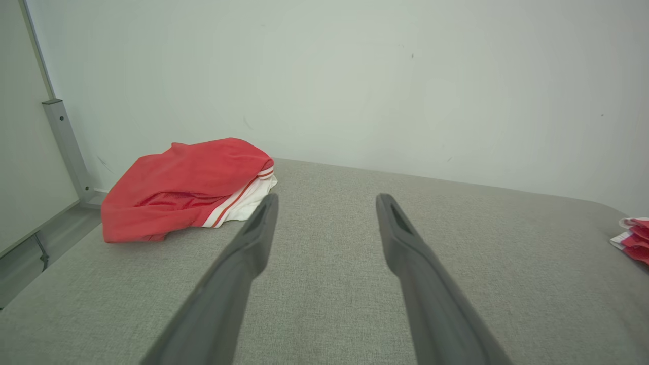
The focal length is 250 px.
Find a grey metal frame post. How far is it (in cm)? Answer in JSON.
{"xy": [66, 147], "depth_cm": 63.2}
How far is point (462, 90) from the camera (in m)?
0.592
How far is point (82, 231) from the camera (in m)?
0.713
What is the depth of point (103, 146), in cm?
68.7
